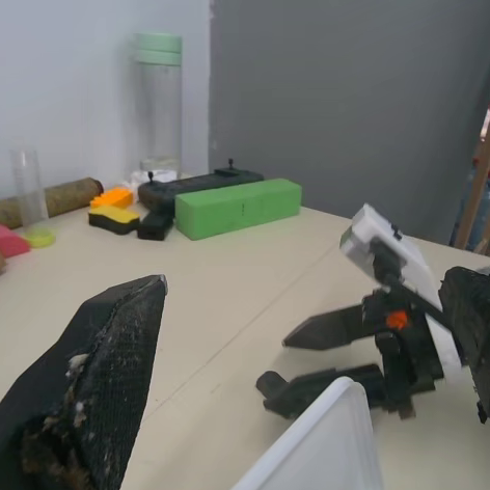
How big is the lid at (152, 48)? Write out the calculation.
Actual span: about 7.1 cm
Edge pixels: (137, 48), (181, 50)
Apparent span = sqrt((181 - 137)^2 + (50 - 48)^2) = 44 px
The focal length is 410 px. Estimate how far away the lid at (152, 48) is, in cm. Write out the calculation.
Depth = focal length * actual span / apparent span = 410 * 7.1 / 44 = 66.2 cm
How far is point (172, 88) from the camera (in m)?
0.703
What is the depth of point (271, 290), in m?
0.460
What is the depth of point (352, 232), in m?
0.245
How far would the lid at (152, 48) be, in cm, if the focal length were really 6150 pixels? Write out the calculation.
Depth = focal length * actual span / apparent span = 6150 * 7.1 / 44 = 992.4 cm
